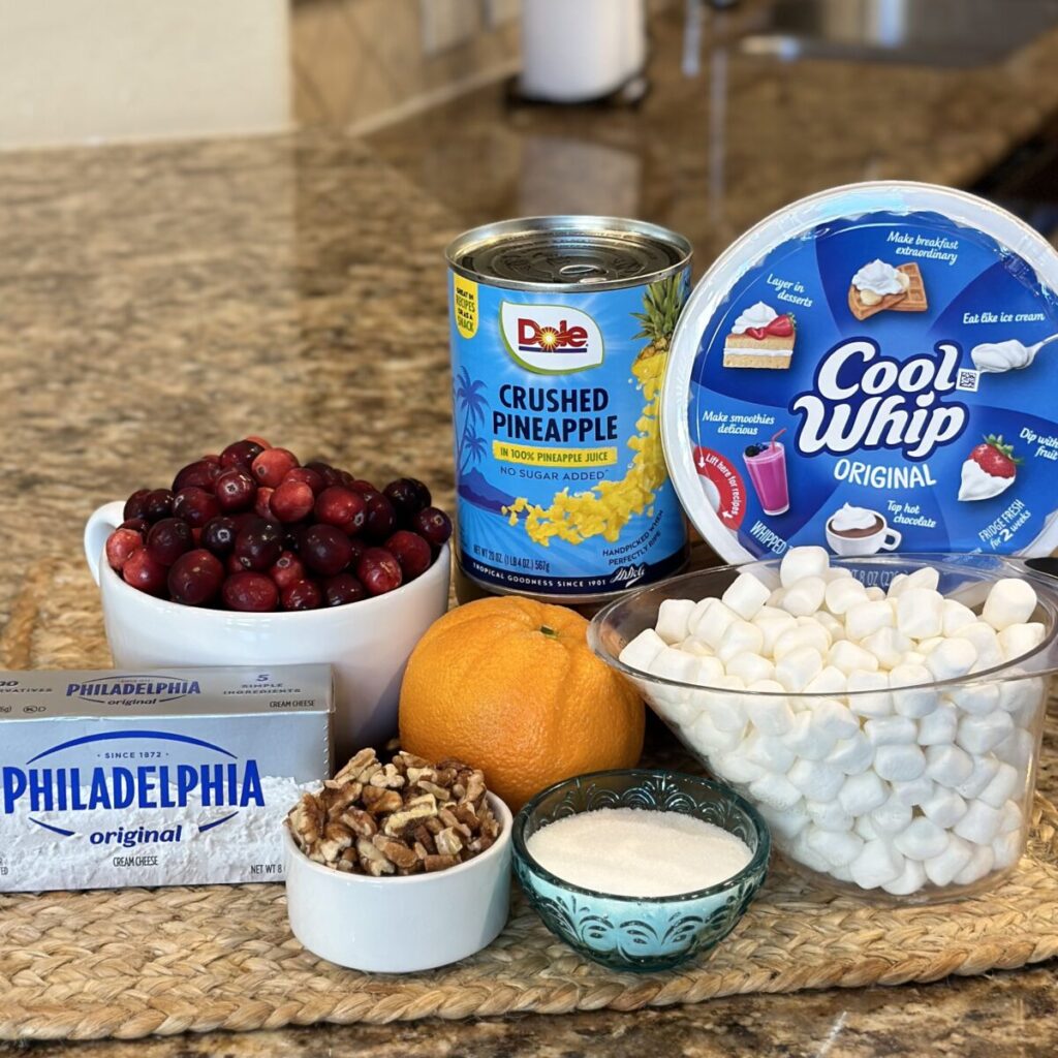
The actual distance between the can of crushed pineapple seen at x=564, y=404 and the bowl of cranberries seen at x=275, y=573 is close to 11.5 cm.
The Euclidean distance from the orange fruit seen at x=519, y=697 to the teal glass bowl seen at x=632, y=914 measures 10.0 cm.
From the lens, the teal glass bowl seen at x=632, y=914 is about 73.1 cm away.
